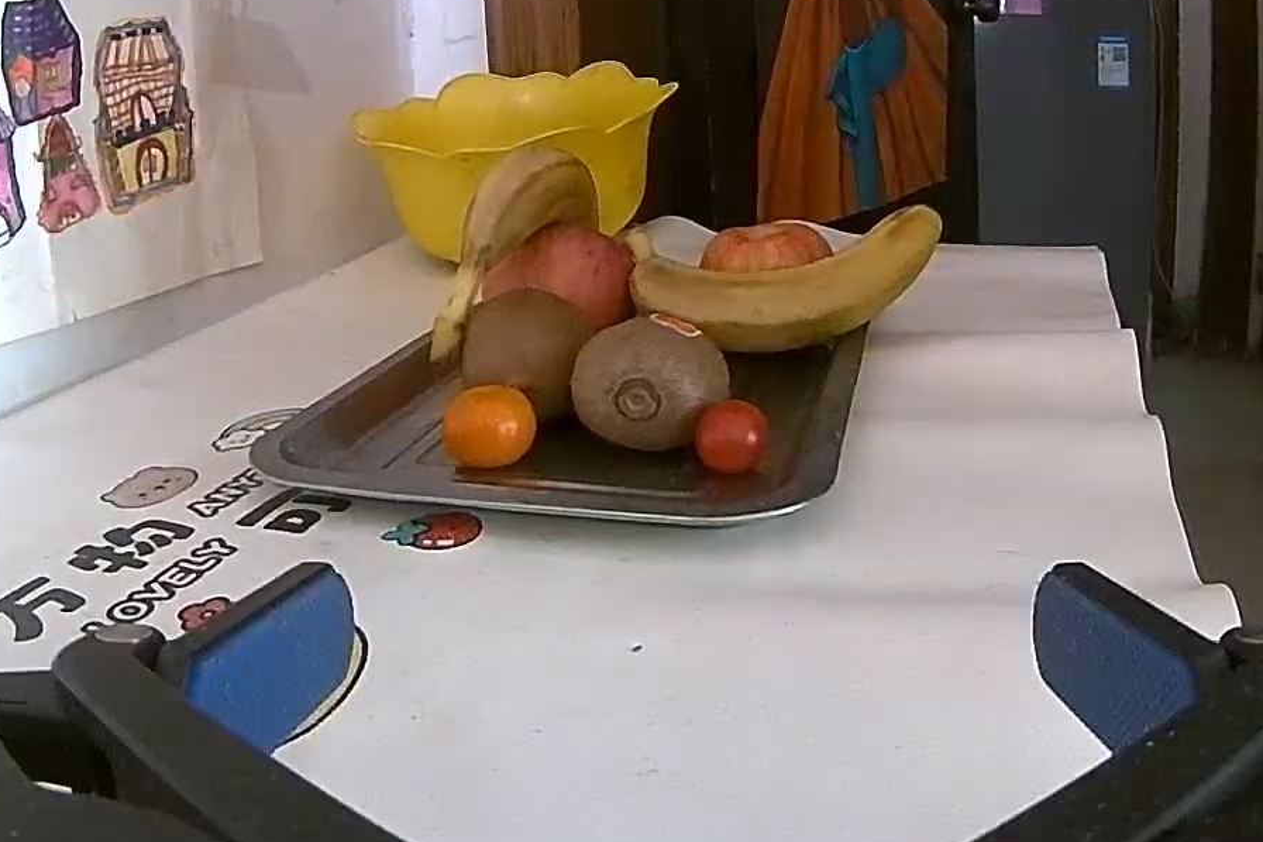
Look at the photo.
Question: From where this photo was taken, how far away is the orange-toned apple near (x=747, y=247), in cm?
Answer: 47.8 cm.

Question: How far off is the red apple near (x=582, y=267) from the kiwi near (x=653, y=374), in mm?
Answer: 106 mm.

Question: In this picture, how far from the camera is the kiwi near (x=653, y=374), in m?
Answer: 0.366 m.

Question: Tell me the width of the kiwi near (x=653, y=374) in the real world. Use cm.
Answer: 4.8 cm.

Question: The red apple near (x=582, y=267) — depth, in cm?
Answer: 45.7 cm.

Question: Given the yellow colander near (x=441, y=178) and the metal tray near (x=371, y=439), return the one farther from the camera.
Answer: The yellow colander.

